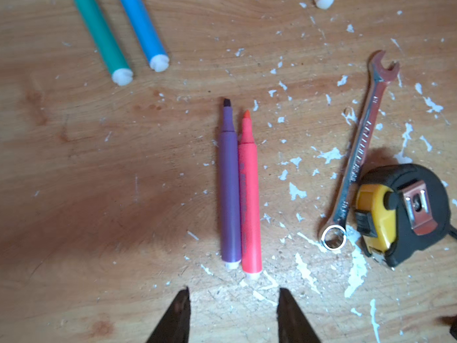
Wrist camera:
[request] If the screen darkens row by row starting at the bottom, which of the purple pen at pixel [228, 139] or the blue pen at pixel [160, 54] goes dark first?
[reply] the purple pen
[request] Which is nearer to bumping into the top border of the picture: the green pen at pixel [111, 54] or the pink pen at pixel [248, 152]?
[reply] the green pen
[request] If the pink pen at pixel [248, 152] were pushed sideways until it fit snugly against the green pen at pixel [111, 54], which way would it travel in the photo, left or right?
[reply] left
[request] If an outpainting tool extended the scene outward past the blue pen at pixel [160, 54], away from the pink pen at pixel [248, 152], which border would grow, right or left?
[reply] left
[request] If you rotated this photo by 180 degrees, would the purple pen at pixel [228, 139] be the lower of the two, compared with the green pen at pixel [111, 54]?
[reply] no
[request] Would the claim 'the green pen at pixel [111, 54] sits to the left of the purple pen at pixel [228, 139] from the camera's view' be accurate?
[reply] yes
